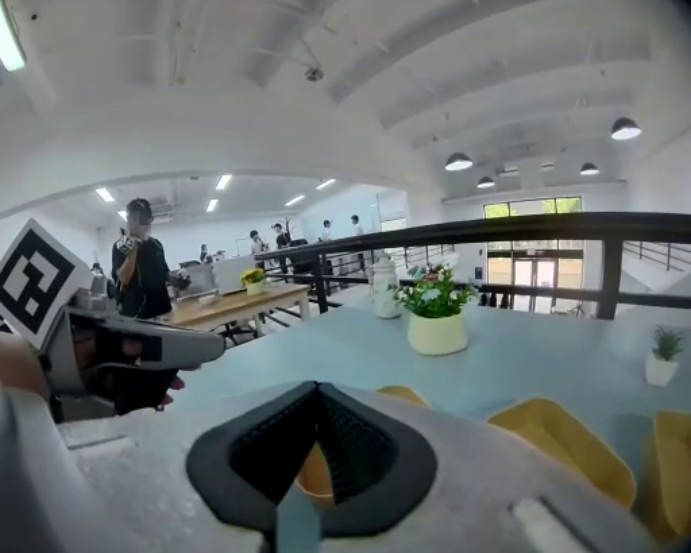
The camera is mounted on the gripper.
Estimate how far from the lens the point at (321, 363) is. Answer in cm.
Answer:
approximately 41.2 cm
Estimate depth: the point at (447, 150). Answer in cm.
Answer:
approximately 432.1 cm
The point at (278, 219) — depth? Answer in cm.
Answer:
approximately 542.2 cm
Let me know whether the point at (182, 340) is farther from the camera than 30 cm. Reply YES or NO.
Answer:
NO
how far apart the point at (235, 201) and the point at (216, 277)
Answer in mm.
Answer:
approximately 4655 mm
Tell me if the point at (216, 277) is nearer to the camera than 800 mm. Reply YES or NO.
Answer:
NO
